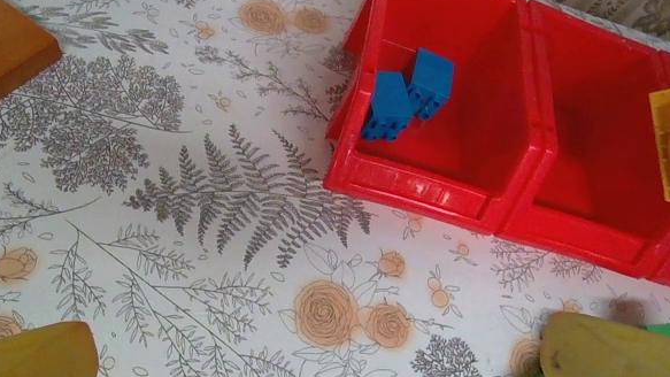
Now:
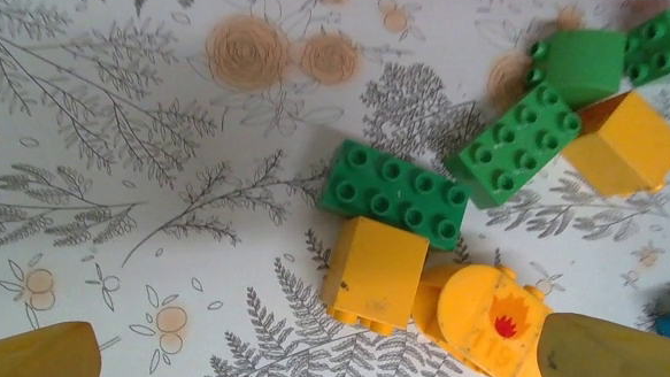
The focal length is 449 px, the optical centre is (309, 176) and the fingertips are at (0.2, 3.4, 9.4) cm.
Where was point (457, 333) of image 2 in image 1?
out of view
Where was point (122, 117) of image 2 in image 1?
[220, 358]
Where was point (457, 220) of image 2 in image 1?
out of view
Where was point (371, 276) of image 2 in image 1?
out of view
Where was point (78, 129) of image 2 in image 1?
[183, 364]
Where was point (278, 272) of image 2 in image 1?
out of view
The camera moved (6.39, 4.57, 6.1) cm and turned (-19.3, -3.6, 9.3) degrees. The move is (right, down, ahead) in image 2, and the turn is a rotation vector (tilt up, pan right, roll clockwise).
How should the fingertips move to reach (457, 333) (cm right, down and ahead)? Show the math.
Same point in image 1: out of view, so can't triangulate
Estimated depth ≈ 18.2 cm
Right of the camera = (x - centre x) * depth / focal length = (457 - 309) * 18.2 / 449 = 6.0 cm
Down from the camera = (y - centre y) * depth / focal length = (333 - 176) * 18.2 / 449 = 6.4 cm
Offset = (right, down, depth) - fingertips = (6.0, 6.4, 18.2) - (0.2, 3.4, 9.4) = (5.8, 3.0, 8.8) cm
Between the fingers? no
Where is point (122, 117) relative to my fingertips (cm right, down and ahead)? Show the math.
Same point in image 1: (220, 358)
Lens distortion: small
Without the rotation = (220, 358) rotated by (19.3, 3.6, -9.3) degrees = (271, 206)
Parallax in x = 271 - 122 = 149 px
Pixels from centre = 271 - 309 = -38 px
Depth = (focal length * move right - pixels from centre * move ahead) / parallax = (449 * 6.39 - (-38) * 6.1) / 149 = (2869.11 - (-231.8)) / 149 = 3100.91 / 149 = 20.8 cm
Right of the camera = (x - centre x) * depth / focal length = (122 - 309) * 20.8 / 449 = -8.7 cm
Down from the camera = (y - centre y) * depth / focal length = (117 - 176) * 20.8 / 449 = -2.7 cm
Offset = (right, down, depth) - fingertips = (-8.7, -2.7, 20.8) - (0.2, 3.4, 9.4) = (-8.9, -6.1, 11.4) cm
Between the fingers? no
